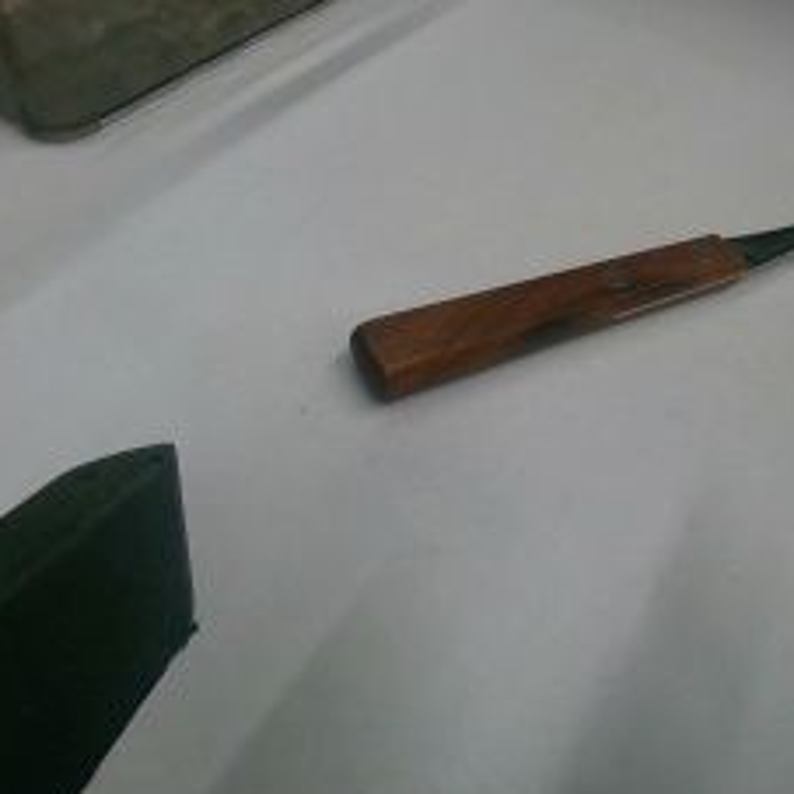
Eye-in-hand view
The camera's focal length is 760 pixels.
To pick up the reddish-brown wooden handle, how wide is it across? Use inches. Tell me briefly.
0.6 inches, roughly.
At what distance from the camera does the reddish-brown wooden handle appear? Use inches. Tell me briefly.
About 6.1 inches.
